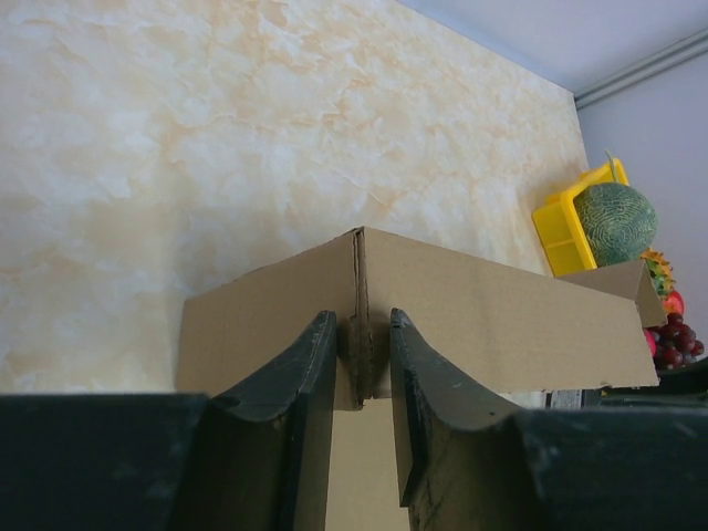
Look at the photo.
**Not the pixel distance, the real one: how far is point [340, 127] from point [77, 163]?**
221 millimeters

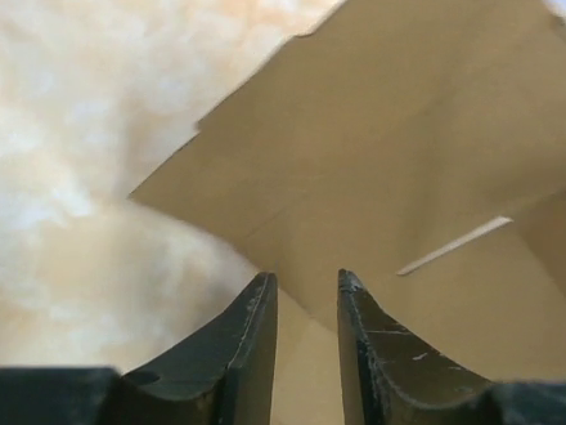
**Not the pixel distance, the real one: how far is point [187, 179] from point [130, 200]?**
46 millimeters

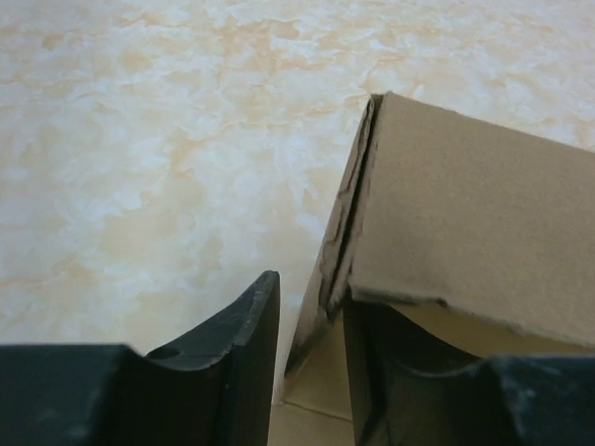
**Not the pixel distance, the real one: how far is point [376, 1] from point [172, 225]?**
316 millimeters

